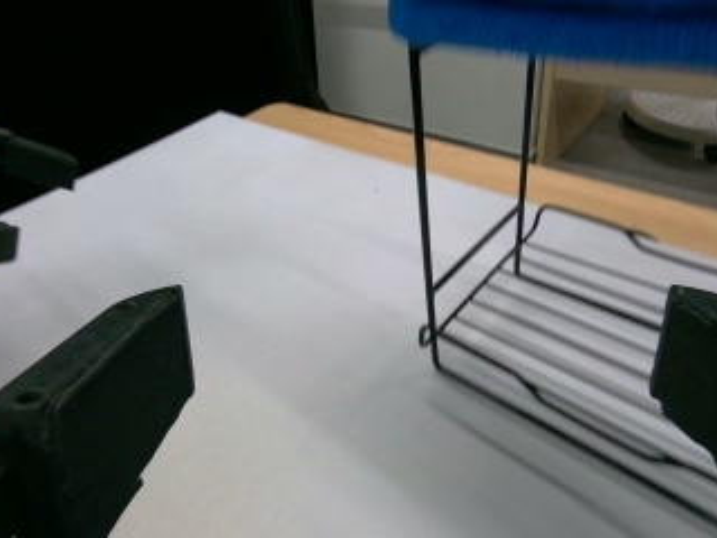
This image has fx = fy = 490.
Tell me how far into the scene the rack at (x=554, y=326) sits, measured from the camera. 31.9 centimeters.
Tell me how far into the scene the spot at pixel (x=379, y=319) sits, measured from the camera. 34.6 centimeters.
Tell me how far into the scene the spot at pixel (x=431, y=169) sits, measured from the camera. 52.8 centimeters.
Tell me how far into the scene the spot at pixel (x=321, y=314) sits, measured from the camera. 35.7 centimeters.
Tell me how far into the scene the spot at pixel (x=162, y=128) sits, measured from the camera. 150.0 centimeters.
